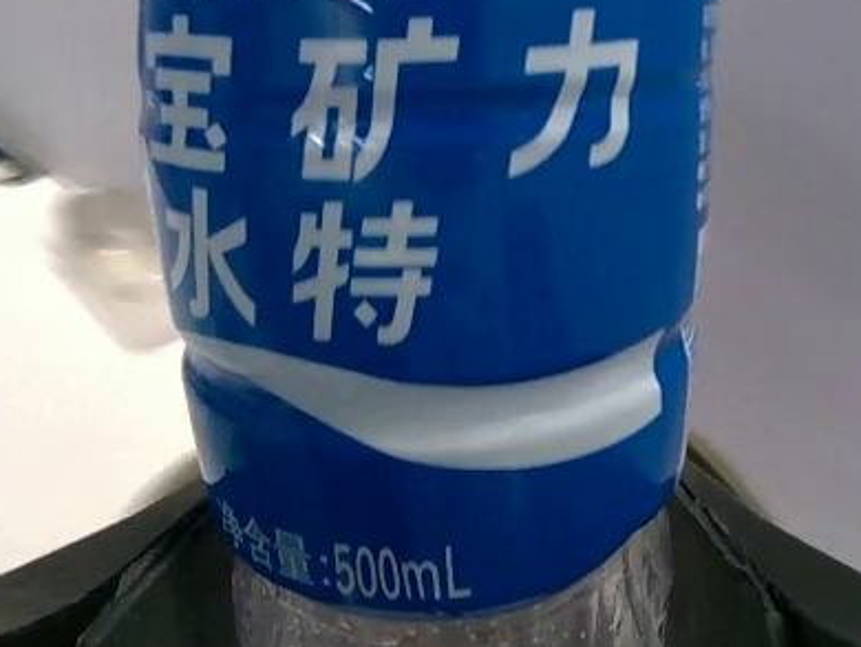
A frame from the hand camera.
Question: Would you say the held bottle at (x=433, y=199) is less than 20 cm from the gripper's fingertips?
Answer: Yes.

